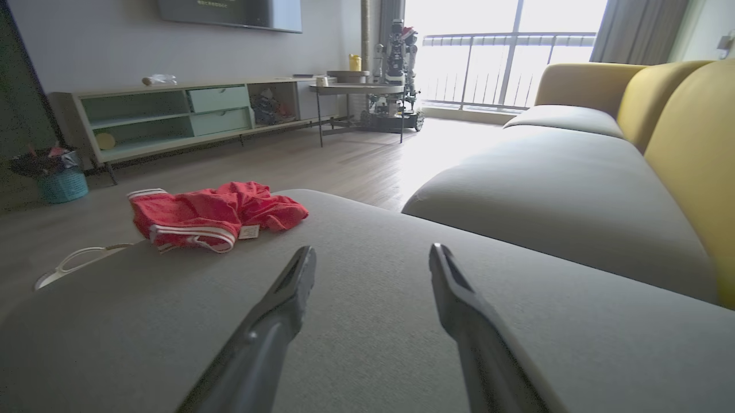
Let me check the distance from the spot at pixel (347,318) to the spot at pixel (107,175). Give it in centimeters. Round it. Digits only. 230
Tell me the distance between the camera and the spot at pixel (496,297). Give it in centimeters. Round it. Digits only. 29
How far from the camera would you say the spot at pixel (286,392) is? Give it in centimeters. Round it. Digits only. 21
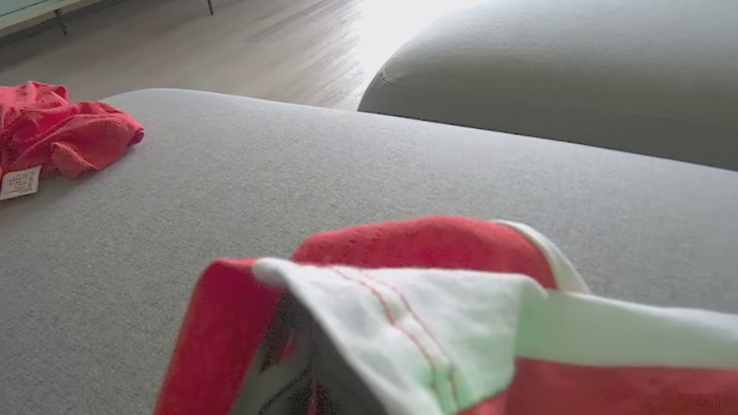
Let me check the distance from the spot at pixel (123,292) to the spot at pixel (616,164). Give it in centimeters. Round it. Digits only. 29
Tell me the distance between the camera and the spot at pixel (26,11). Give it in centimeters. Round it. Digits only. 185
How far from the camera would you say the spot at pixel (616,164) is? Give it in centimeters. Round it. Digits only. 32
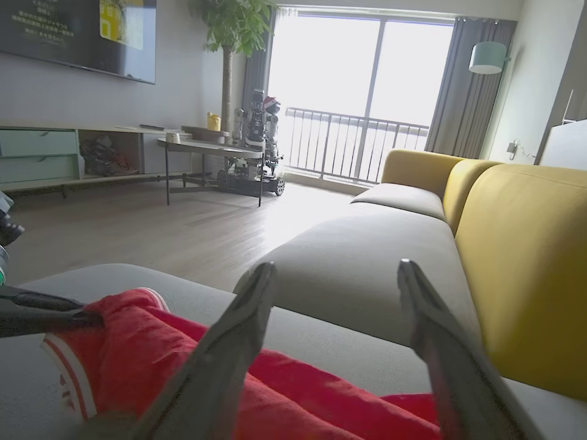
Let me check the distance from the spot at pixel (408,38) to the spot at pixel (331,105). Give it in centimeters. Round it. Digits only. 119
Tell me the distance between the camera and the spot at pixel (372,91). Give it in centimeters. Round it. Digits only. 386
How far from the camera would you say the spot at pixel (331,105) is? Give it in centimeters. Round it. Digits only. 412
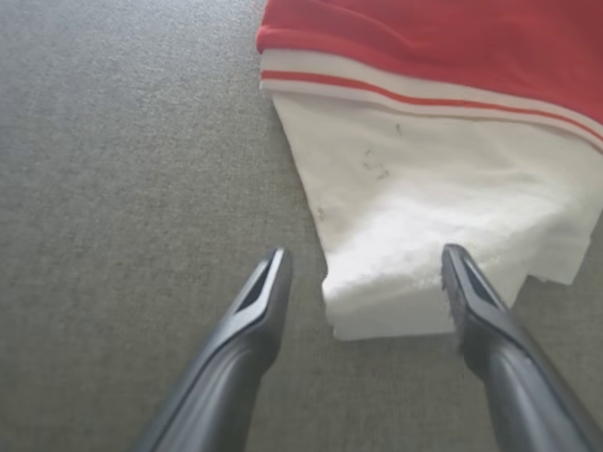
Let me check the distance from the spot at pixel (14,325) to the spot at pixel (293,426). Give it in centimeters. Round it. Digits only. 8
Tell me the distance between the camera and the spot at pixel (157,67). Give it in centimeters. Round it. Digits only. 16
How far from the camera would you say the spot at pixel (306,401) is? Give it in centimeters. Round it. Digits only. 11
